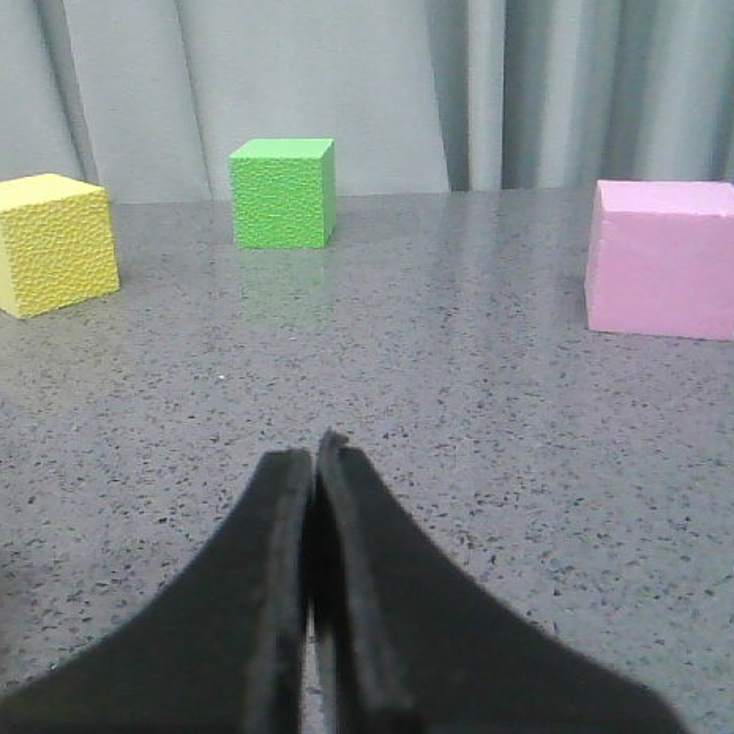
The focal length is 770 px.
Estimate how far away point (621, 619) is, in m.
0.205
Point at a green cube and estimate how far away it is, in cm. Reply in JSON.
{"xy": [281, 177], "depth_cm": 48.9}
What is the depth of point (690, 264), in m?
0.347
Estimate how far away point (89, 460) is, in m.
0.285
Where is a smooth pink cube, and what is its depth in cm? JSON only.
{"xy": [670, 248], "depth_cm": 34.7}
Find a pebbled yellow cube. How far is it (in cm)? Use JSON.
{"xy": [35, 232], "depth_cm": 40.3}
